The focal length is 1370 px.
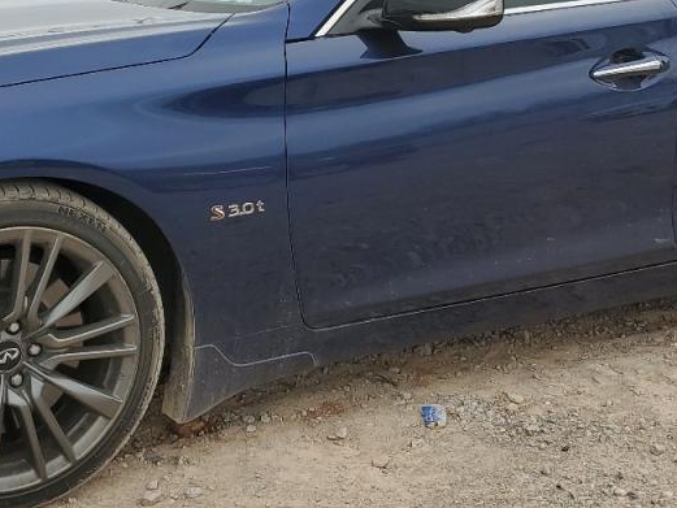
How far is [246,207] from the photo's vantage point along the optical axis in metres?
3.30

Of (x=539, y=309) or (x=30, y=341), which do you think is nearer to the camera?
(x=30, y=341)

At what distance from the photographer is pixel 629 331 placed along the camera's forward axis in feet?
14.8

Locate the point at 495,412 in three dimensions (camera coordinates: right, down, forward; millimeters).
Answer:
(436, 439, 3857)

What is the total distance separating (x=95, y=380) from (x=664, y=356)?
1.88m

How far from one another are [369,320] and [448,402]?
0.49 metres

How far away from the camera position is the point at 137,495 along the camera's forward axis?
334cm

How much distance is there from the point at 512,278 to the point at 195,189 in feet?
3.30

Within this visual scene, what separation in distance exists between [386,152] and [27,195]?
93 cm

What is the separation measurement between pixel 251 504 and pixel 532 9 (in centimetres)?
154

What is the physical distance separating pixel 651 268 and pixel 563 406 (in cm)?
50

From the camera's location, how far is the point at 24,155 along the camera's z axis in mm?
3001

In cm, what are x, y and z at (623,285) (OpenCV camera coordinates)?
(83, 9, 402)

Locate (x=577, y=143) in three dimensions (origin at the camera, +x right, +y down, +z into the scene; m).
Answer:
(0.66, -0.30, 3.77)

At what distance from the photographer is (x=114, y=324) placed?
319cm

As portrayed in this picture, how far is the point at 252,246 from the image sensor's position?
10.9 ft

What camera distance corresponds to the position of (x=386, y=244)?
3.52m

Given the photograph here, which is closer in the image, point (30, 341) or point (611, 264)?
point (30, 341)

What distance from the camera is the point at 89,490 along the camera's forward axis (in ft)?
11.0

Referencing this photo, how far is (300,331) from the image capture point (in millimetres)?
3473
